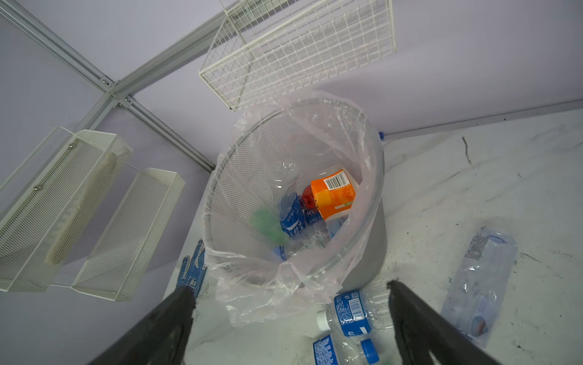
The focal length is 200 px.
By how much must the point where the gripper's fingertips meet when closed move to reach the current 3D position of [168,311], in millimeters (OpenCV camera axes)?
(-45, -2, -16)

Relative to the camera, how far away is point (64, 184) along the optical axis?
49.7cm

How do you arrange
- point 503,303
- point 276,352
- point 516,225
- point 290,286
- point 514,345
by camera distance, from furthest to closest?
point 276,352
point 516,225
point 503,303
point 514,345
point 290,286

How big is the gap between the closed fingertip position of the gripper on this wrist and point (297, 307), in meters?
0.171

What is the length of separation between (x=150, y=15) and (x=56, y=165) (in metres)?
0.405

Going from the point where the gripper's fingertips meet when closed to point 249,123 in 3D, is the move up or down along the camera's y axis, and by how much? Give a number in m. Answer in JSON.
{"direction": "up", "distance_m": 0.137}

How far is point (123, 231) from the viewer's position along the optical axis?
23.34 inches

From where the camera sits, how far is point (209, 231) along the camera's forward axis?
286 millimetres

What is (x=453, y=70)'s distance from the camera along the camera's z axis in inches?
16.08

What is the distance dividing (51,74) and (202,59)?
0.400 m

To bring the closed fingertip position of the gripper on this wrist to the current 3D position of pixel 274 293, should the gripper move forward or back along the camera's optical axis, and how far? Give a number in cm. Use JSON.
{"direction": "forward", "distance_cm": 9.2}

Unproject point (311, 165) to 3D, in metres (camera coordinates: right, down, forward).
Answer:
(0.050, -0.022, 0.435)

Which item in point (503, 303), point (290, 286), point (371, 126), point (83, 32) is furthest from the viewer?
point (83, 32)

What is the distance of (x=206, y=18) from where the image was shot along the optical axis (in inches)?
16.01

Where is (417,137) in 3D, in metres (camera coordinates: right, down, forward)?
(0.325, -0.093, 0.513)

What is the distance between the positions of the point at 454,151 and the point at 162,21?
2.243 feet

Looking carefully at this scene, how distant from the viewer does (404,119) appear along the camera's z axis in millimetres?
530

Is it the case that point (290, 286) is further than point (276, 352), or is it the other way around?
point (276, 352)

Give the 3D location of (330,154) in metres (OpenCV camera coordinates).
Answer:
(0.081, -0.039, 0.392)

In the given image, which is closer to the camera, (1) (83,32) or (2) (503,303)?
(2) (503,303)

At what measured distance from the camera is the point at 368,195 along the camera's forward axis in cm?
20.6

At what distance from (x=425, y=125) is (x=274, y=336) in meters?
0.599

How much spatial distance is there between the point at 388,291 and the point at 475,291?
0.421 feet

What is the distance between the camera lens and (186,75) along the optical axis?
1.761ft

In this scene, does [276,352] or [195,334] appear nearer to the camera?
[276,352]

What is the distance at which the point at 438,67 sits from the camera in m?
0.410

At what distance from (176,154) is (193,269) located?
40.1cm
